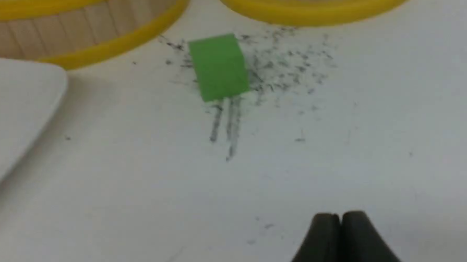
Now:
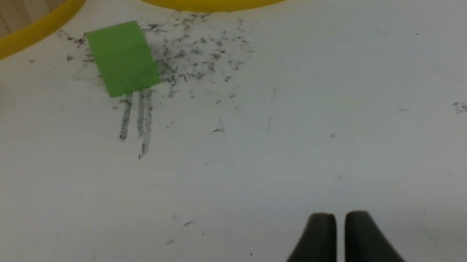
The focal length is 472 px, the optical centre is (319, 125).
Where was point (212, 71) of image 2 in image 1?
[297, 83]
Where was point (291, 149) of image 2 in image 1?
[369, 165]
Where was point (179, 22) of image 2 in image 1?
[269, 34]
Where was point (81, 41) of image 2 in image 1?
[179, 47]
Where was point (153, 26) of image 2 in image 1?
[245, 37]
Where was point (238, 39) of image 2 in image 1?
[324, 54]
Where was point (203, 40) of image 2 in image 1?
[290, 52]
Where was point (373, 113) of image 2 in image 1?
[455, 136]
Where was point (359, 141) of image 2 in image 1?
[439, 163]
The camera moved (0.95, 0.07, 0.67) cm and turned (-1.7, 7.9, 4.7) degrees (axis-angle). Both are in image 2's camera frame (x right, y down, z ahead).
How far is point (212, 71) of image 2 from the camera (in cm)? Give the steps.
In image 1: (297, 83)
Lens distortion: small
Corrected for the turn = (297, 83) rotated by (1.7, -7.9, -4.7) degrees = (227, 73)
Disparity in x = 227 - 212 = 15 px
Pixels from centre = 227 - 319 = -92 px
Depth = (focal length · move right - pixels from centre · move ahead) / disparity = (472 · 0.95 - (-92) · 0.67) / 15 = (448.4 - (-61.64)) / 15 = 510.04 / 15 = 34.0 cm
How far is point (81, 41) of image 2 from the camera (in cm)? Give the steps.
In image 1: (179, 47)
Lens distortion: small
Corrected for the turn = (179, 47) rotated by (1.7, -7.9, -4.7) degrees = (97, 43)
Disparity in x = 97 - 81 = 16 px
Pixels from centre = 97 - 319 = -222 px
Depth = (focal length · move right - pixels from centre · move ahead) / disparity = (472 · 0.95 - (-222) · 0.67) / 16 = (448.4 - (-148.74)) / 16 = 597.14 / 16 = 37.3 cm
